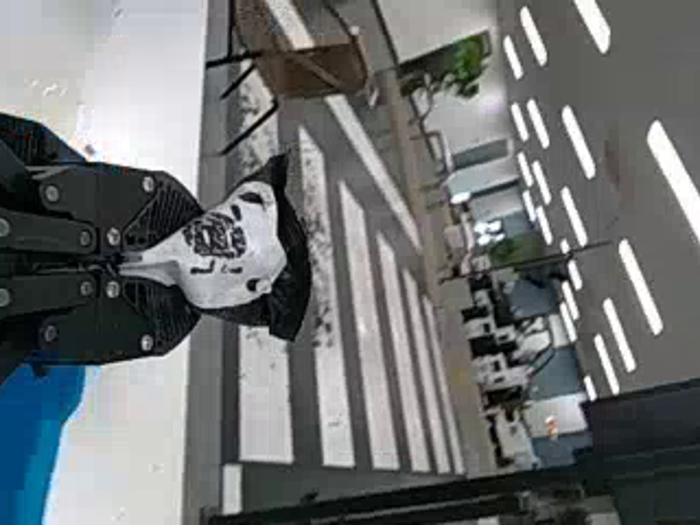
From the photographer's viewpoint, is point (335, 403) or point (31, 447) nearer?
point (31, 447)

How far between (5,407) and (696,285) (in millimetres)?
5257

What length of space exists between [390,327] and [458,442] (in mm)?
2586

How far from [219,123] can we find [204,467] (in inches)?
59.93

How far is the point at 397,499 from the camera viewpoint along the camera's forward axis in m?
1.310

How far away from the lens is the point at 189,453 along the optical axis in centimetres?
149.7

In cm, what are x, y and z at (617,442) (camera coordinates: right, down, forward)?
(68.8, 46.4, 120.4)

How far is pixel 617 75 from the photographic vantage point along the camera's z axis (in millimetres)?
4750

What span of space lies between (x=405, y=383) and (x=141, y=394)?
391.6 centimetres

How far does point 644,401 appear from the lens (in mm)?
1256

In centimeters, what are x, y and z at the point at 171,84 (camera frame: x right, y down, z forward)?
(-20.9, -21.0, 55.7)

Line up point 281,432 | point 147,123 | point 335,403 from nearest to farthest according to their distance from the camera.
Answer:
1. point 147,123
2. point 281,432
3. point 335,403

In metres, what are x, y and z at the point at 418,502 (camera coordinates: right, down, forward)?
(0.188, 0.653, 1.289)

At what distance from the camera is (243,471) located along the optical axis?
5.654 ft

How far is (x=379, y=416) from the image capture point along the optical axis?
3287mm

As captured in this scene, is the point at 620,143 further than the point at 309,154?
Yes

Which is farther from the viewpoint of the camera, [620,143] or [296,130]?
[620,143]

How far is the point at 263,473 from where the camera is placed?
6.017ft

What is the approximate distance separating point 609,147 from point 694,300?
2.093 m

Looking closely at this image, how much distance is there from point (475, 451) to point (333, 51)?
5.901 meters

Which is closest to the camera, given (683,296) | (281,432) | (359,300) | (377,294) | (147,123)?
(147,123)

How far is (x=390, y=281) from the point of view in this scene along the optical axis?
466.8 centimetres

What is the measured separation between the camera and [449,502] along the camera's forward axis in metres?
1.347
